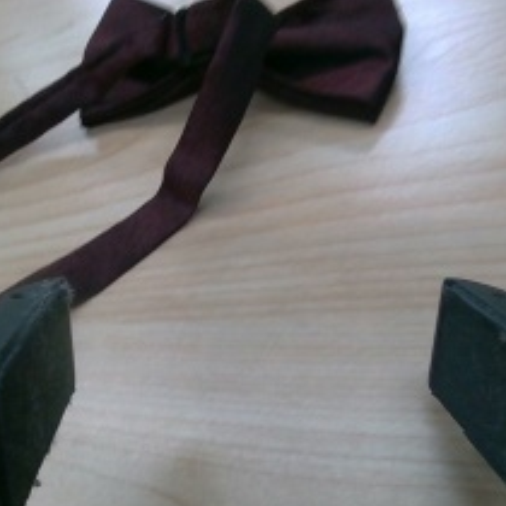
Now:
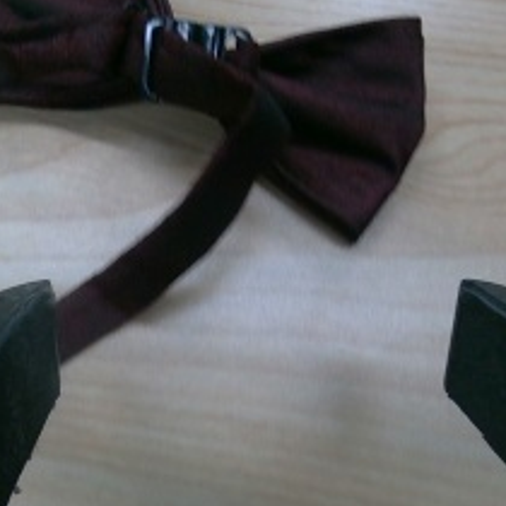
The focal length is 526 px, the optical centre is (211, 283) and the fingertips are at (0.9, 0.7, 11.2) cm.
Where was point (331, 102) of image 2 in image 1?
[322, 29]
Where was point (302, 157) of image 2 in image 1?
[313, 79]
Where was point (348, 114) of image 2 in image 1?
[336, 31]
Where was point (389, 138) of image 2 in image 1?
[374, 33]
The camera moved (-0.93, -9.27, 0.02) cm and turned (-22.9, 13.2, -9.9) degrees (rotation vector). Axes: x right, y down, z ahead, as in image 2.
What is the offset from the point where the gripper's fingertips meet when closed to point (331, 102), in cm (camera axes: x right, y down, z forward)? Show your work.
In image 1: (322, 29)
Lens distortion: small
Corrected for the turn = (322, 29) rotated by (22.9, -13.2, 9.9) degrees = (291, -272)
Disparity in y = -272 - 102 = -374 px
Pixels from centre = -272 - 283 = -555 px
Depth = (focal length * move down - pixels from centre * move ahead) / disparity = (526 * (-9.27) - (-555) * 0.02) / (-374) = (-4876.02 - (-11.1)) / (-374) = -4864.92 / (-374) = 13.0 cm
Right of the camera = (x - centre x) * depth / focal length = (331 - 211) * 13.0 / 526 = 3.0 cm
Down from the camera = (y - centre y) * depth / focal length = (102 - 283) * 13.0 / 526 = -4.5 cm
From the fingertips = (right, down, depth) - fingertips = (3.0, -4.5, 13.0) - (0.9, 0.7, 11.2) = (2.1, -5.2, 1.8) cm
Between the fingers? no
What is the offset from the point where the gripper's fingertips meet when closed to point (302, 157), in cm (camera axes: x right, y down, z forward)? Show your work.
In image 1: (313, 79)
Lens distortion: small
Corrected for the turn = (313, 79) rotated by (22.9, -13.2, 9.9) degrees = (264, -196)
Disparity in y = -196 - 157 = -353 px
Pixels from centre = -196 - 283 = -479 px
Depth = (focal length * move down - pixels from centre * move ahead) / disparity = (526 * (-9.27) - (-479) * 0.02) / (-353) = (-4876.02 - (-9.58)) / (-353) = -4866.44 / (-353) = 13.8 cm
Right of the camera = (x - centre x) * depth / focal length = (302 - 211) * 13.8 / 526 = 2.4 cm
Down from the camera = (y - centre y) * depth / focal length = (157 - 283) * 13.8 / 526 = -3.3 cm
From the fingertips = (right, down, depth) - fingertips = (2.4, -3.3, 13.8) - (0.9, 0.7, 11.2) = (1.5, -4.0, 2.6) cm
Between the fingers? no
